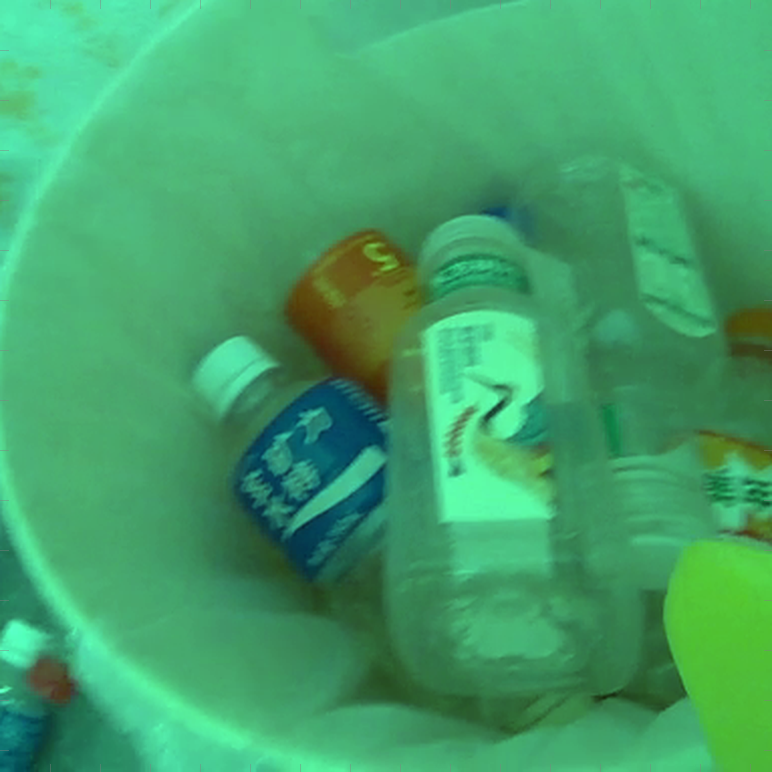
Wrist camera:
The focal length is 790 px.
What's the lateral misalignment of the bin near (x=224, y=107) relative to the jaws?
Left: 1.9 centimeters.
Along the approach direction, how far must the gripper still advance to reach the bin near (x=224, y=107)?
23.1 centimeters.
